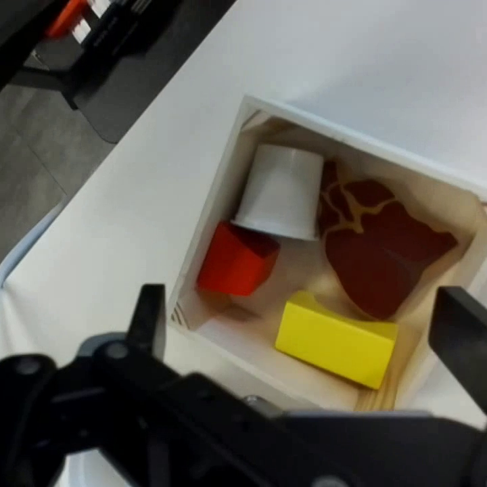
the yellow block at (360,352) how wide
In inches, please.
The yellow block at (360,352): about 1.3 inches.
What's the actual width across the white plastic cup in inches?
Around 1.5 inches across.
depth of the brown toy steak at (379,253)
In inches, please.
Roughly 10.9 inches.
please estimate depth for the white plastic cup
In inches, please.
10.2 inches from the camera.
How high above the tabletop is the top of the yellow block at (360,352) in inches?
It reaches 1.3 inches.
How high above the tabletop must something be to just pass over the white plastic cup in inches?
Its top is 2.1 inches up.
